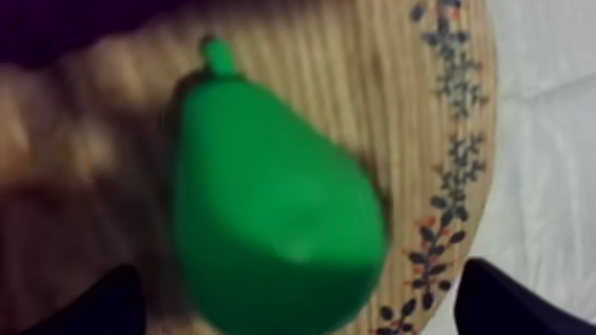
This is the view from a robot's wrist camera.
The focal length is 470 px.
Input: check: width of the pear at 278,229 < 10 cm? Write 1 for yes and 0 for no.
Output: 1
